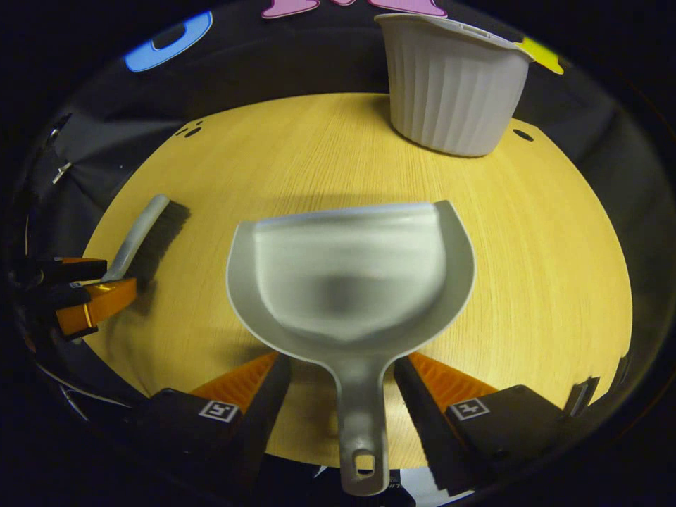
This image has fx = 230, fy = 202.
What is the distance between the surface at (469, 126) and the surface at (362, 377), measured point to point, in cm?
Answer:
33.0
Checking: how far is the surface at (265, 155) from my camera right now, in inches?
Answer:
13.0
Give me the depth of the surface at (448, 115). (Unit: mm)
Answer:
210
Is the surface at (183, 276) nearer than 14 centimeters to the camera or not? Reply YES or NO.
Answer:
NO
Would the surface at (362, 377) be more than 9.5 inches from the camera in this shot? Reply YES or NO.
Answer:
NO
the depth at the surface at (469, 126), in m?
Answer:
0.210
